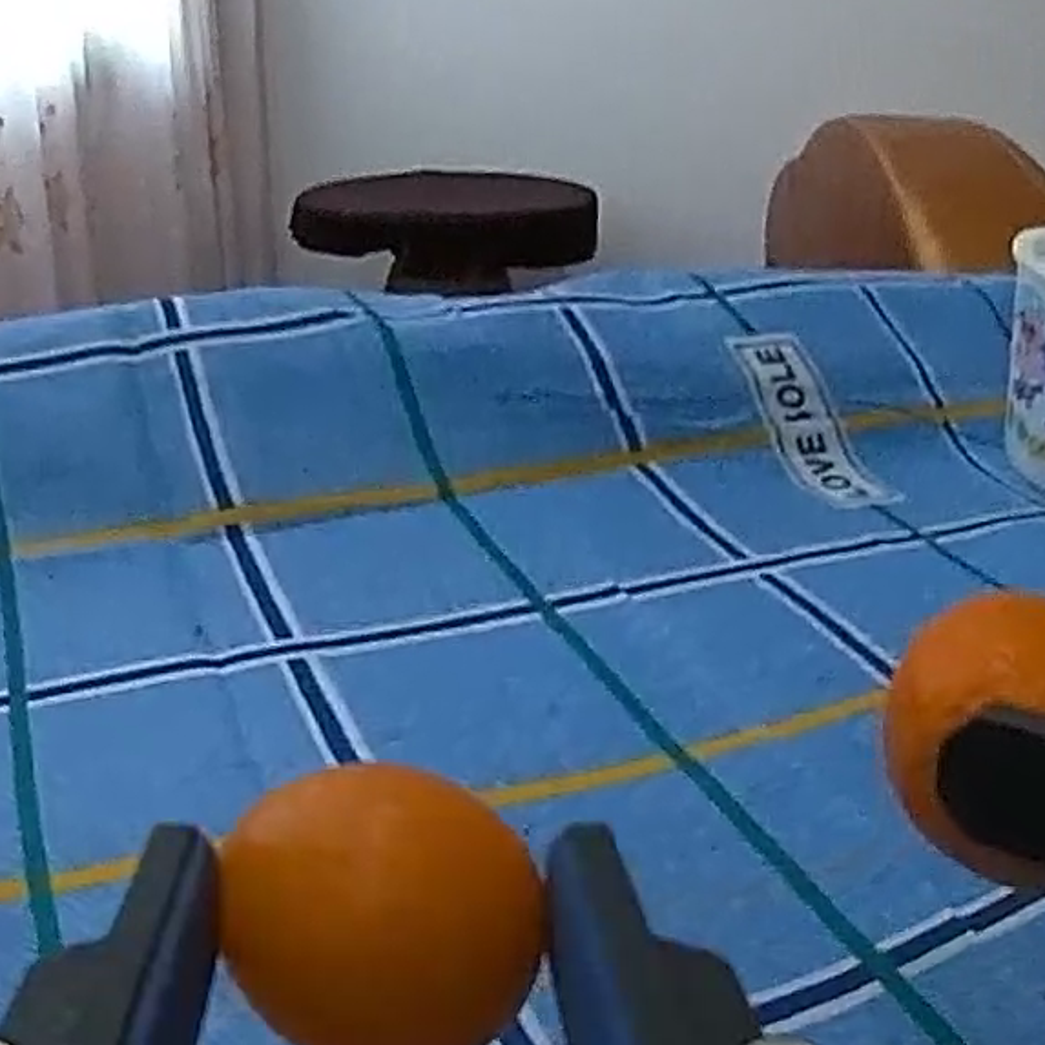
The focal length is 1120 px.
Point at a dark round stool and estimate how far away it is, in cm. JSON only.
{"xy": [442, 225], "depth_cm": 200.6}
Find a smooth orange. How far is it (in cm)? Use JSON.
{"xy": [382, 921], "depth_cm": 11.1}
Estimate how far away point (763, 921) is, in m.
0.22
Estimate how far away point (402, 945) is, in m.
0.11
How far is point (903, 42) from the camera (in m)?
2.06
